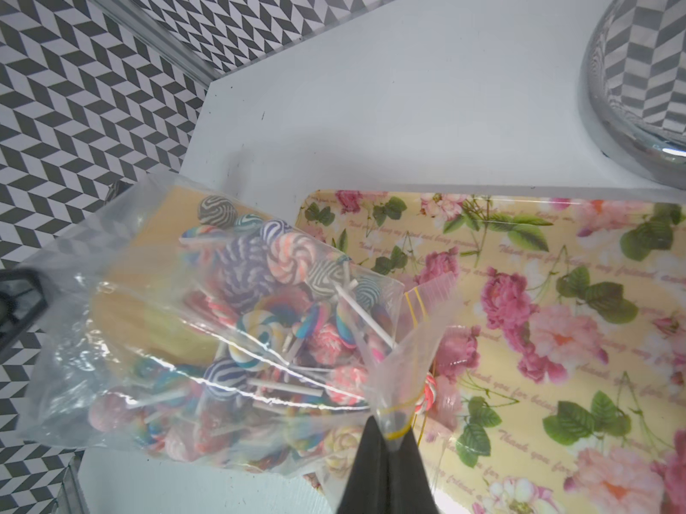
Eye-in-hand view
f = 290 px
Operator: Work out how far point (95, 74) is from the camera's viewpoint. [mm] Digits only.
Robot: 528
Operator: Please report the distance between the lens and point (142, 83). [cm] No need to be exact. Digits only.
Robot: 57
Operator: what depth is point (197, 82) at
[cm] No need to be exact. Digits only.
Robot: 63
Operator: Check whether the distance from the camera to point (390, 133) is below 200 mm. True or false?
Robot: false
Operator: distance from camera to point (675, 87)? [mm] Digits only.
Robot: 134
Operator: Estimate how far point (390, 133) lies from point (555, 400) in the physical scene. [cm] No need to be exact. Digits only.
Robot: 24
